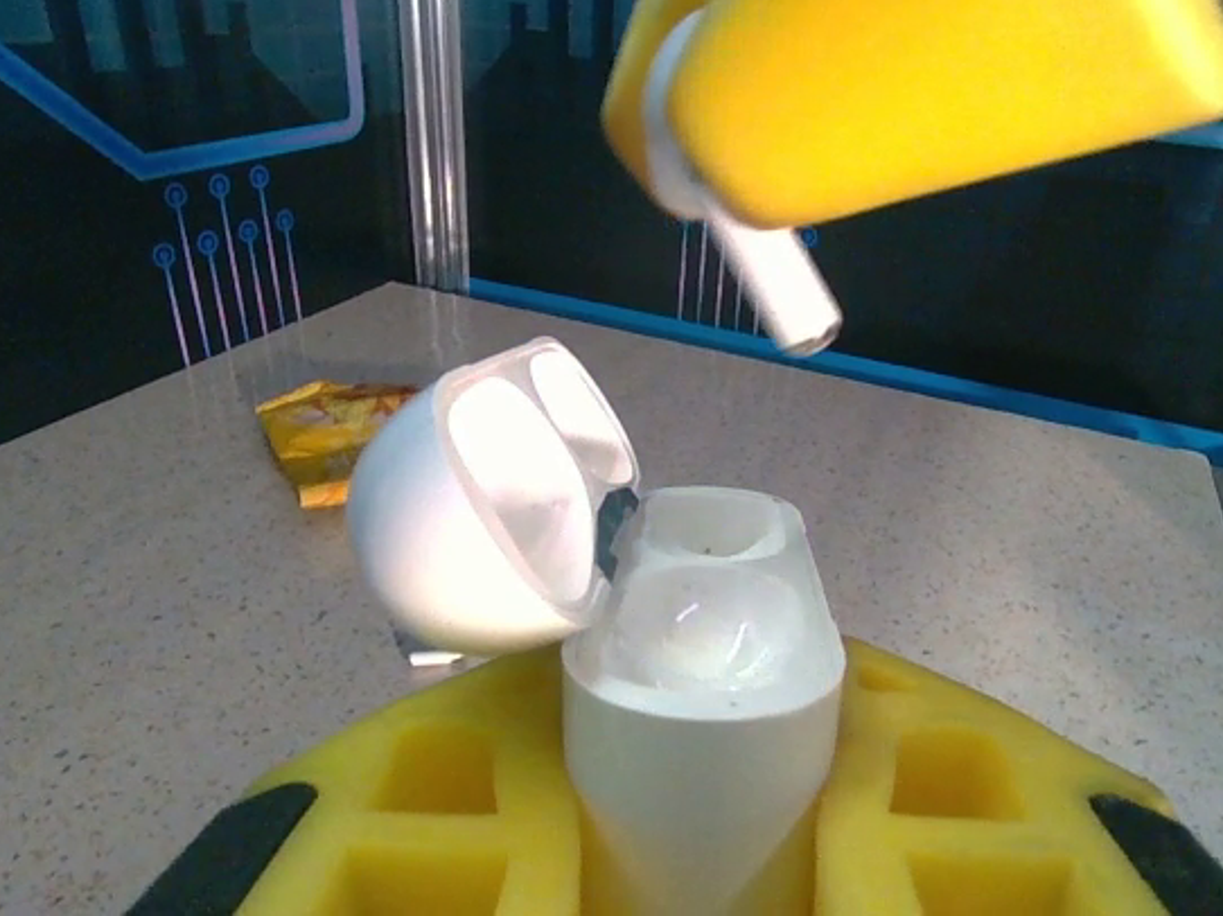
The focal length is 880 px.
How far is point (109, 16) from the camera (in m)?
0.548
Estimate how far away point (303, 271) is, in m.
0.735
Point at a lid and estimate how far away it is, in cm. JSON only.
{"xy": [517, 571], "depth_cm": 5.6}
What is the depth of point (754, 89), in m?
0.066
